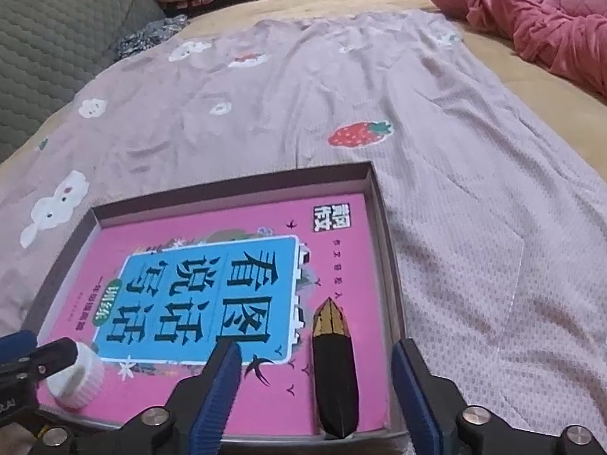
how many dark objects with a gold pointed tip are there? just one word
one
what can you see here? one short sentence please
a shallow box with a pink and blue book, a dark pointed object and a round white item in it, all on a bedspread, with gripper fingers in front.
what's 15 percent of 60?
it's 9
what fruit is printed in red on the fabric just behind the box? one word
strawberry
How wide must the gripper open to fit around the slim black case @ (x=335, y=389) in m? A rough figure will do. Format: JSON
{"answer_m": 0.02}
